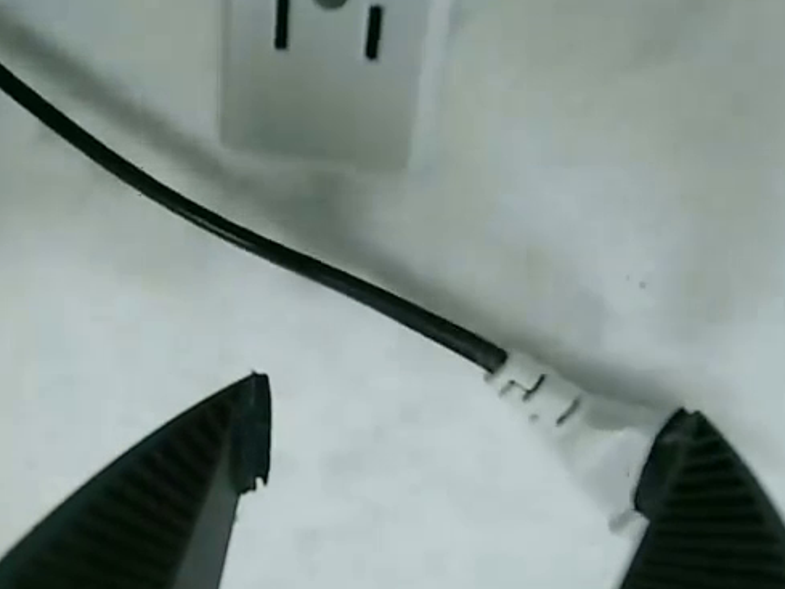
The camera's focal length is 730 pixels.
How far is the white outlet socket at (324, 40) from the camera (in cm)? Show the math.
Real size ≈ 3.6 cm
Edge pixels: (219, 38), (447, 43)
Size in pixels = sqrt((447 - 219)^2 + (43 - 38)^2) = 228 px
Depth = focal length * real size / size in pixels = 730 * 3.6 / 228 = 11.5 cm
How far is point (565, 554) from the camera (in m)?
0.160
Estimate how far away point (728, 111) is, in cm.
11.5
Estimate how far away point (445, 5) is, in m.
0.112
